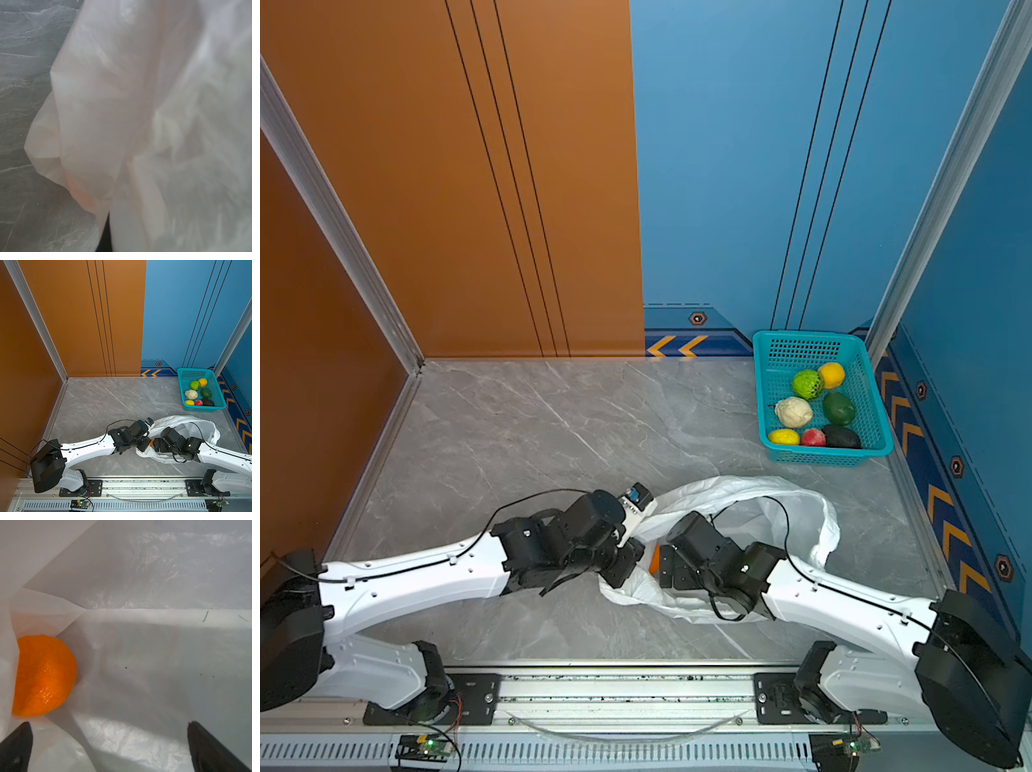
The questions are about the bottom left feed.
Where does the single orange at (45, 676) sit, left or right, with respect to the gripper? left
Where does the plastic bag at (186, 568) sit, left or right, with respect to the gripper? right
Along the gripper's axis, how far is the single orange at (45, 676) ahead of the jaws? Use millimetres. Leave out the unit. 48
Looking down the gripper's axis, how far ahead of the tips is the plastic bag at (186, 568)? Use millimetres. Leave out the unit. 86
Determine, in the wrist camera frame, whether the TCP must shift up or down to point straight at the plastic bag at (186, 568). up
